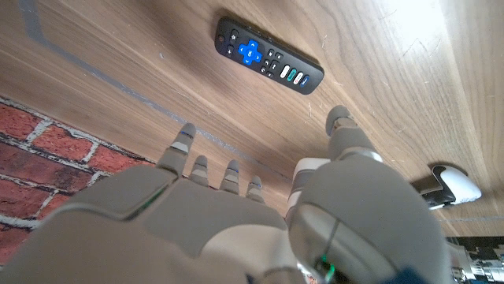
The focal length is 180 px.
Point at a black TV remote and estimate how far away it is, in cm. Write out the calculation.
Position in the image: (242, 43)
Edge pixels: (216, 31), (319, 82)
Size in the image = sqrt((319 - 216)**2 + (82 - 31)**2) = 115 px
Real size ~ 13.8 cm
Depth = focal length * real size / size in the image = 180 * 13.8 / 115 = 21.6 cm
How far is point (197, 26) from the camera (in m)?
0.21
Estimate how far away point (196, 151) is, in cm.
44.7
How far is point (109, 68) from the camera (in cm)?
28.1
